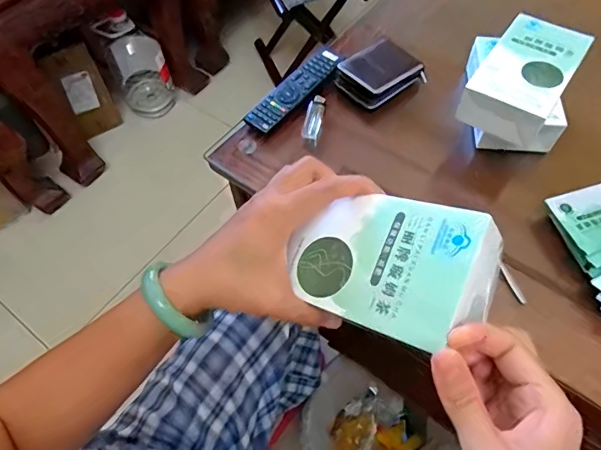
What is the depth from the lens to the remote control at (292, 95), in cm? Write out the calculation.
Edge pixels: (252, 127), (336, 53)
Physical size parallel to the image plane ~ 15.8 cm
Apparent size = sqrt((336 - 252)**2 + (127 - 53)**2) = 112 px
Focal length ~ 440 px
Depth = focal length * physical size / apparent size = 440 * 15.8 / 112 = 62.1 cm
